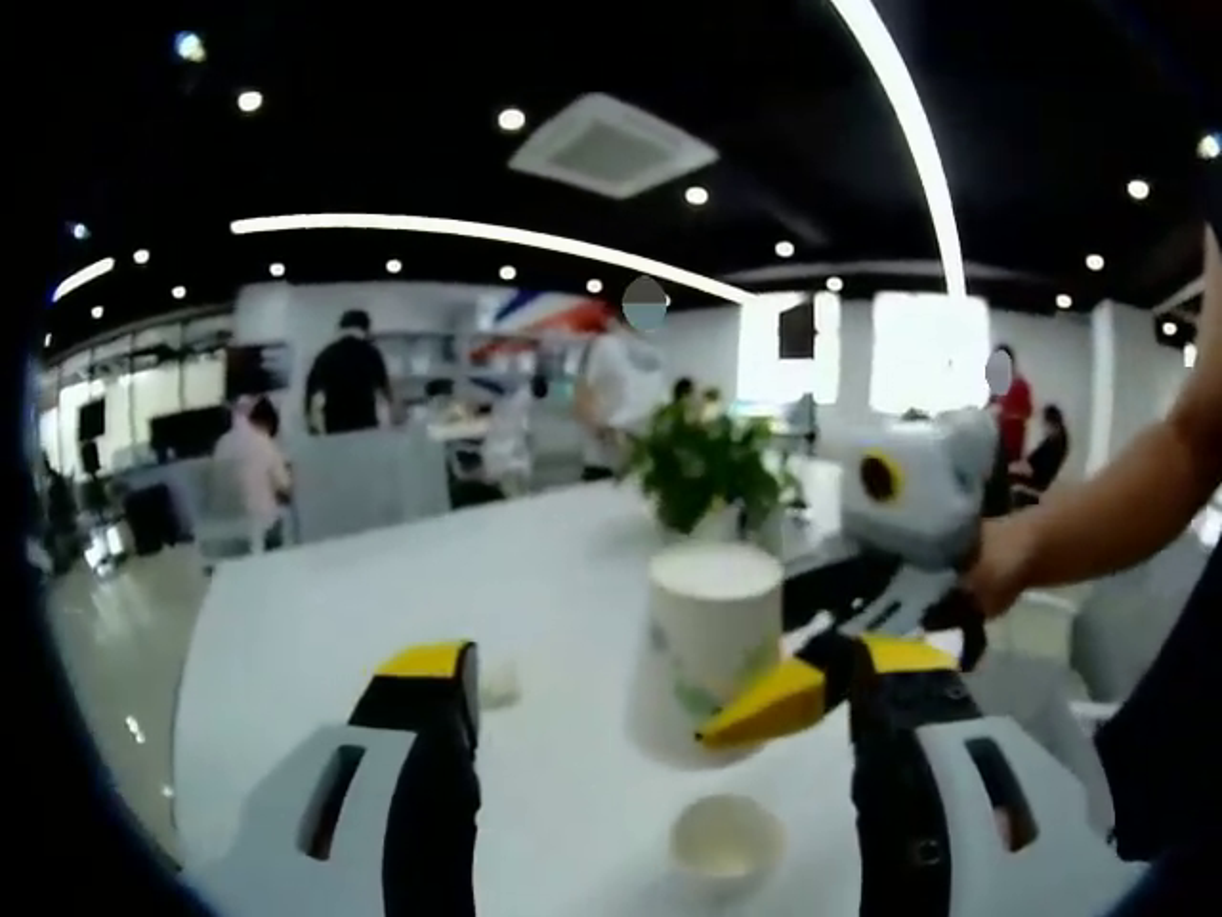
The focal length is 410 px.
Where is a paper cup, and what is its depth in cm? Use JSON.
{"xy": [711, 640], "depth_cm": 13.0}
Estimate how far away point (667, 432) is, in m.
0.810
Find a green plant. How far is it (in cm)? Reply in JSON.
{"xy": [697, 463], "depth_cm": 75.6}
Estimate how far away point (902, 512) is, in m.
0.168
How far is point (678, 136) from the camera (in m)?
1.636
